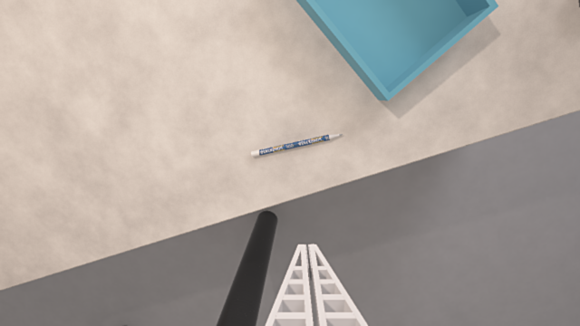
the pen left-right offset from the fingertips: left by 0.004 m
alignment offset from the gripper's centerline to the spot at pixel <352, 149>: right by 0.074 m and up by 0.013 m
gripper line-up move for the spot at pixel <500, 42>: right by 0.231 m and up by 0.141 m
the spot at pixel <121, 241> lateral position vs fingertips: left by 0.274 m
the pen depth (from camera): 0.315 m
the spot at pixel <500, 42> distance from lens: 0.276 m
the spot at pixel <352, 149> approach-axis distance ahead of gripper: 0.190 m
